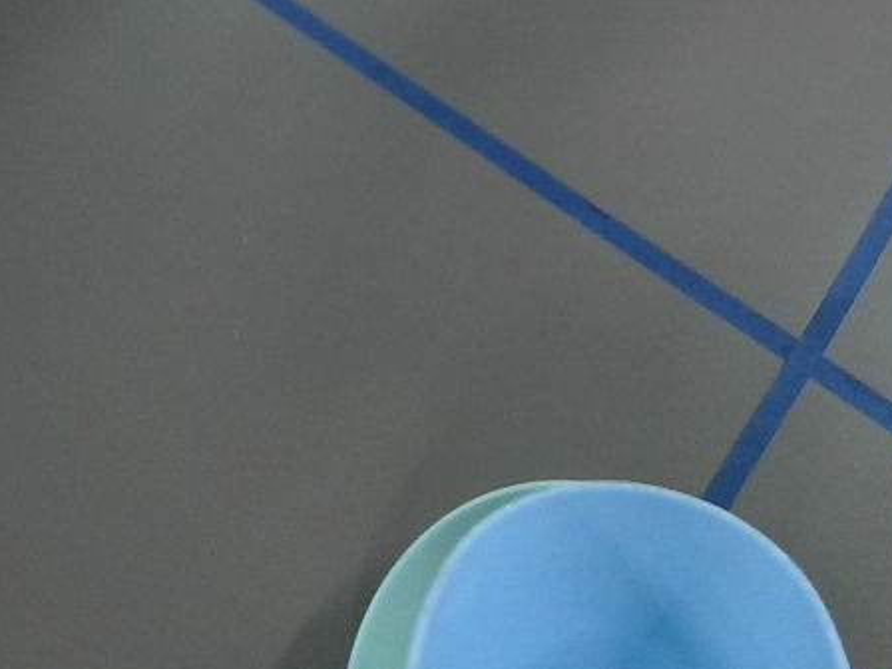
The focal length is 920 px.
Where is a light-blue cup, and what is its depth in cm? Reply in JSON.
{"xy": [640, 554], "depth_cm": 21.2}
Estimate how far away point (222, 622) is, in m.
0.326
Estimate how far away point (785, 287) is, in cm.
37.7
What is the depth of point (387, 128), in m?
0.424
